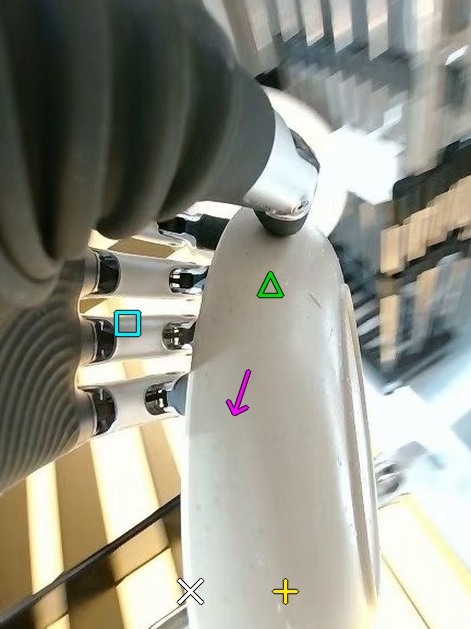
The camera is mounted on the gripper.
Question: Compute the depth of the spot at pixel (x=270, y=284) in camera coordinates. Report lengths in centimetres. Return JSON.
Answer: {"value_cm": 9.1}

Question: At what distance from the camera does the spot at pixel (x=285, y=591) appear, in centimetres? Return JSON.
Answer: {"value_cm": 6.5}

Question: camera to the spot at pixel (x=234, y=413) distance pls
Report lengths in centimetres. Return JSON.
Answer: {"value_cm": 7.5}

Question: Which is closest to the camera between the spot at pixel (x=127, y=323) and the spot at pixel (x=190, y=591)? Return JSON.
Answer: {"value": "spot at pixel (x=190, y=591)"}

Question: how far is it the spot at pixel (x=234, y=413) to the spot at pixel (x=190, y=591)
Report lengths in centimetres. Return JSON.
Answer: {"value_cm": 3.5}

